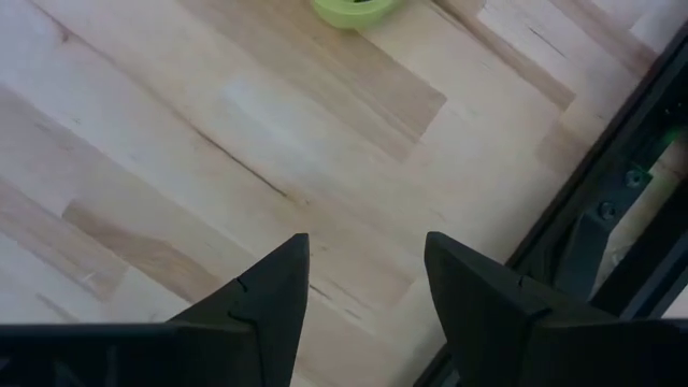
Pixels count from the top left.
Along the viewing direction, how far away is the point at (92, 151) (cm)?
19.2 centimeters
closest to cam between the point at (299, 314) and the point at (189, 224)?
the point at (299, 314)
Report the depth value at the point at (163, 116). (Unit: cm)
19.1 centimeters
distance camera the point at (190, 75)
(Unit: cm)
18.9 centimeters
